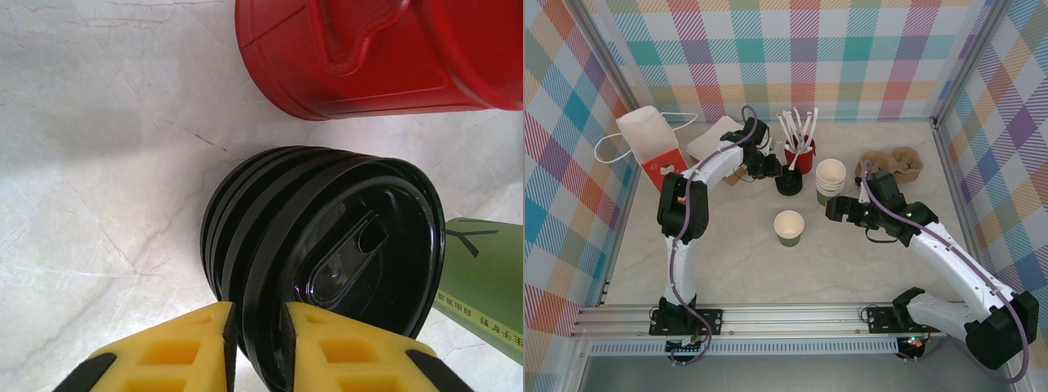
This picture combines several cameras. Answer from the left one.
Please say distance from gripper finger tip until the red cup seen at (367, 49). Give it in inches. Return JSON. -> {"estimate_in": 3.1}
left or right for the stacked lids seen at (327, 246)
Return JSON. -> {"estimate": "right"}
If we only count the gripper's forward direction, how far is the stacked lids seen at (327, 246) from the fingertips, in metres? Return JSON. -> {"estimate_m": 0.031}
